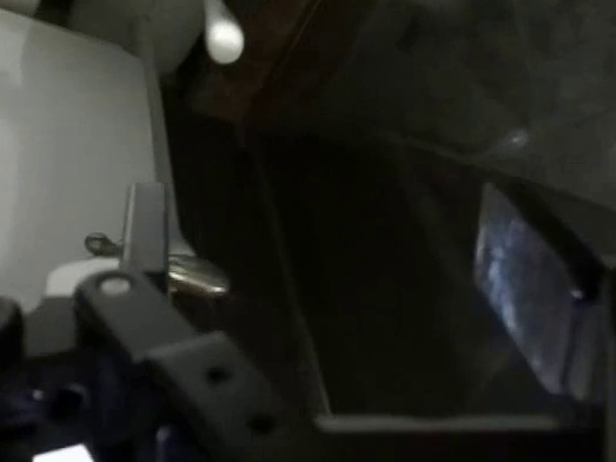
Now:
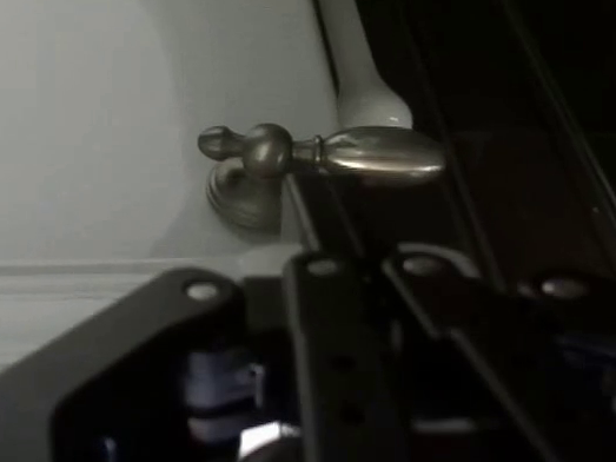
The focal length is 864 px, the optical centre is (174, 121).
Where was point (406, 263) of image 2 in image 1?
on the gripper
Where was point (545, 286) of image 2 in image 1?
on the gripper
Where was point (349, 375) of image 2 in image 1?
on the gripper
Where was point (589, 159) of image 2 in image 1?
[301, 333]
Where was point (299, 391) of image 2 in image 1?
on the gripper
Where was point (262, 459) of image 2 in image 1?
on the gripper
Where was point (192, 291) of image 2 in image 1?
on the gripper
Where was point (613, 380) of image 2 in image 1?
on the gripper
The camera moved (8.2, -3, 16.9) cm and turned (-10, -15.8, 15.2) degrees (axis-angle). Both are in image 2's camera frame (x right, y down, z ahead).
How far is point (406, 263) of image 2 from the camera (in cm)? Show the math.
Same point in image 1: it moves with the camera, so can't triangulate
Estimated depth ≈ 12.9 cm
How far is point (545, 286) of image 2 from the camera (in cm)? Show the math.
Same point in image 1: it moves with the camera, so can't triangulate
Estimated depth ≈ 12.1 cm
